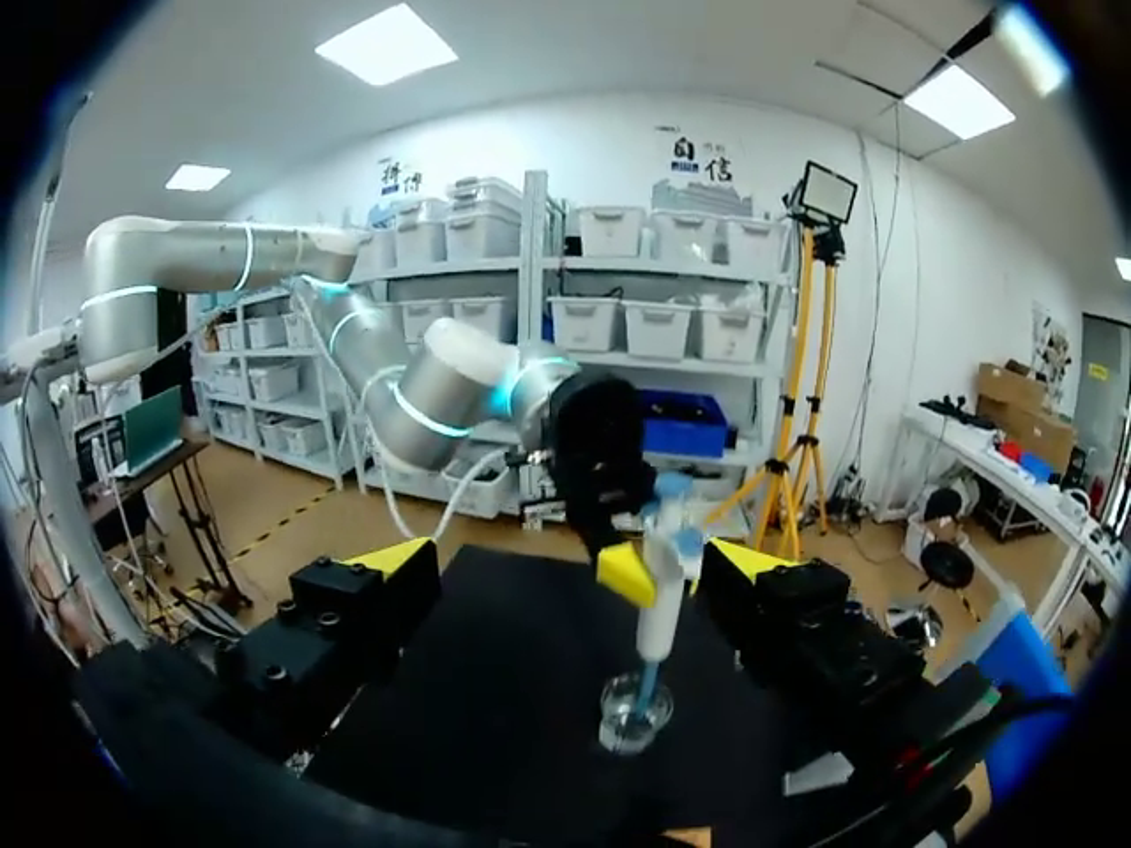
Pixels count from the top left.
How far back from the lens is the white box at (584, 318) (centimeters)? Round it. 154 centimeters
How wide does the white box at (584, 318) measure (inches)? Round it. 10 inches
